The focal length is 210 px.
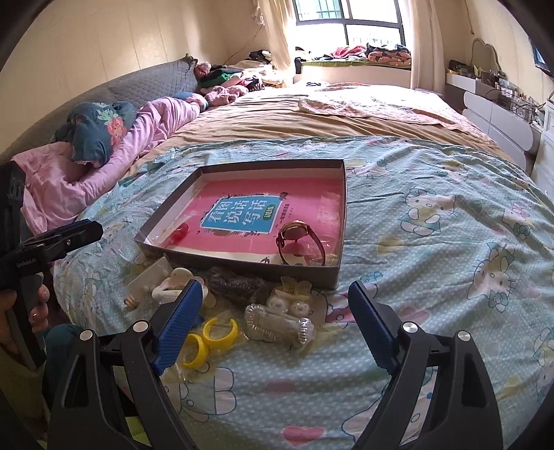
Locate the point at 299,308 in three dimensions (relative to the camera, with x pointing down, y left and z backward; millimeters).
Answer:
(79, -24, -197)

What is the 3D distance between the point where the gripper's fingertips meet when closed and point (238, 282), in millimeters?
95

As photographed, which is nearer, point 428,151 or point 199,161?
point 428,151

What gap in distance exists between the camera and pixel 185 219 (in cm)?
32.3

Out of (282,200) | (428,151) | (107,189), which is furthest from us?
(107,189)

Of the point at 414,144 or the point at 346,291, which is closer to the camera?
the point at 346,291

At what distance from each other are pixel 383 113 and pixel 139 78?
1897mm

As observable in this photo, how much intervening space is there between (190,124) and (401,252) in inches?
49.57

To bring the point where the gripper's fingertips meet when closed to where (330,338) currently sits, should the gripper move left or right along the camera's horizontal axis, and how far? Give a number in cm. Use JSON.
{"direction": "right", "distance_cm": 5.1}

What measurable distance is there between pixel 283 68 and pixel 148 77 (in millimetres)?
1529

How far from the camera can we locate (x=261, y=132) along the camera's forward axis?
66.3cm

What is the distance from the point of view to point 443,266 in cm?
19.3

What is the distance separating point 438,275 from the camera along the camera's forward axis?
18.8 centimetres

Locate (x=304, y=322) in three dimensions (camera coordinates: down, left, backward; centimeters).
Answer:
(8.4, -2.7, -17.6)

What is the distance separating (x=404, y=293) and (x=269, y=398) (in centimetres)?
16.8

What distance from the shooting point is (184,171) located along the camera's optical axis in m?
0.548

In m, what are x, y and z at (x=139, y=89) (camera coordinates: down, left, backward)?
(-1.162, 1.141, -1.230)

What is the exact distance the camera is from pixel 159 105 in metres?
0.890

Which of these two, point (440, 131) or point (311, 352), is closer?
point (311, 352)

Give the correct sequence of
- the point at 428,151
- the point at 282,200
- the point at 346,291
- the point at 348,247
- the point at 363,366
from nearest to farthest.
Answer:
the point at 363,366
the point at 346,291
the point at 348,247
the point at 282,200
the point at 428,151

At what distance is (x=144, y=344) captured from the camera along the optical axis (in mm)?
62

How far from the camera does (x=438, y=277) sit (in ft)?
0.611

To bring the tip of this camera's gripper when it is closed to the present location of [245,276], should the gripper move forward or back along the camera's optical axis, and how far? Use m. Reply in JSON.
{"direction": "forward", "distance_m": 0.089}

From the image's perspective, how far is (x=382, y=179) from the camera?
0.342 m

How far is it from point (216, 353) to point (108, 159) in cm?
81.7

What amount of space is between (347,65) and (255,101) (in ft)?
5.865

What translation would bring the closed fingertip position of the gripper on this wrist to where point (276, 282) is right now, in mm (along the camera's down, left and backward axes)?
(21, 0, -89)
